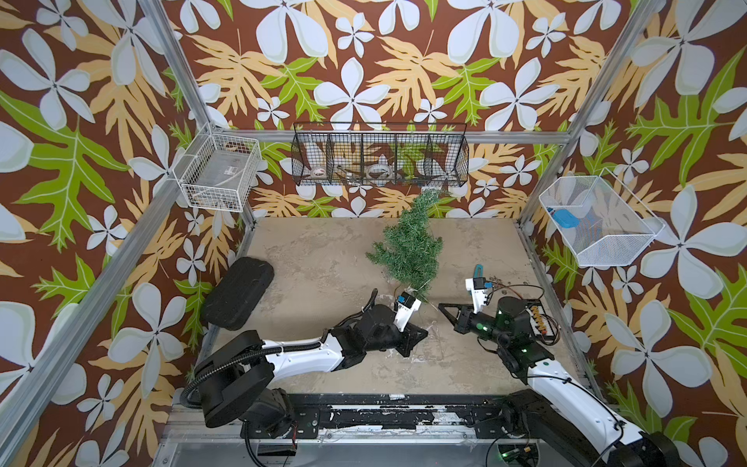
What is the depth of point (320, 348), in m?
0.556
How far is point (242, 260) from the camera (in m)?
1.027
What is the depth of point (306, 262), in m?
1.104
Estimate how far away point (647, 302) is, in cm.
69.1
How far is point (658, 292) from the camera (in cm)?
66.8
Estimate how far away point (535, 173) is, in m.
1.090
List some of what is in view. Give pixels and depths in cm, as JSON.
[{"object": "small green christmas tree", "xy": [409, 250], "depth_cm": 79.0}, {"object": "black zipper case", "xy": [241, 285], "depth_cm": 95.6}, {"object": "black wire basket", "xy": [372, 153], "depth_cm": 98.6}, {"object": "blue object in basket", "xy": [567, 219], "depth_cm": 87.4}]
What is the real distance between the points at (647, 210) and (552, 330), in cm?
42.6
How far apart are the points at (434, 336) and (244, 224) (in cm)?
91.5
